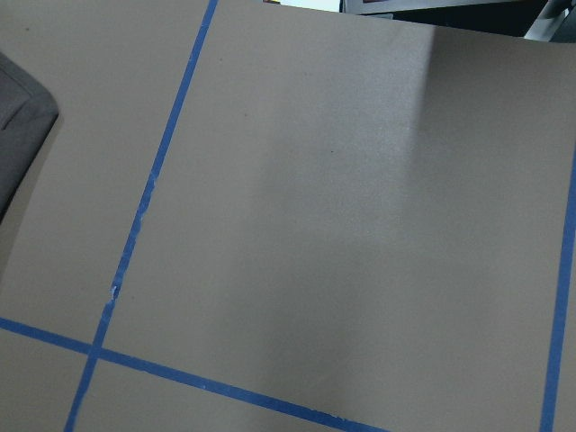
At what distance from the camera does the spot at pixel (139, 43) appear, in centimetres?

The depth is 47.4 centimetres.

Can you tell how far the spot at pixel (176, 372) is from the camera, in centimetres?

The camera is 38.6 centimetres from the spot at pixel (176, 372).

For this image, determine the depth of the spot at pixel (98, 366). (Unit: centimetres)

39.5 centimetres from the camera.

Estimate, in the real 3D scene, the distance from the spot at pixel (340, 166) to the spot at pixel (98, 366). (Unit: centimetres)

Straight line: 30.2 centimetres.

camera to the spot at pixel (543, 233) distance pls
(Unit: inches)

14.9 inches from the camera.

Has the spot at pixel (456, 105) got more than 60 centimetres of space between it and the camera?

no

